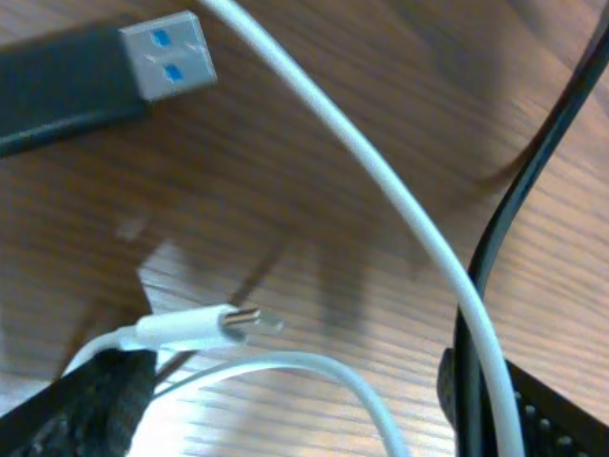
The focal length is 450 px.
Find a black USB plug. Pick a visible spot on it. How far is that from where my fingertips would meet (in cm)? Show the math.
Where the fingertips would meet: pixel (292, 368), depth ≈ 9.5 cm
Black USB plug: pixel (48, 88), depth ≈ 7.5 cm
Ahead = object depth − fingertip depth = 7.5 − 9.5 = -2.0 cm
Right of the fingertips ≈ -4.1 cm
Down from the fingertips ≈ -5.4 cm
Distance = √(ahead² + right² + down²) = √((-2.0)² + (-4.1)² + (-5.4)²) = 7.1 cm
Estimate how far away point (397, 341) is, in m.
0.120
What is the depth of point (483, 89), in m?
0.107
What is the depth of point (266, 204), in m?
0.097
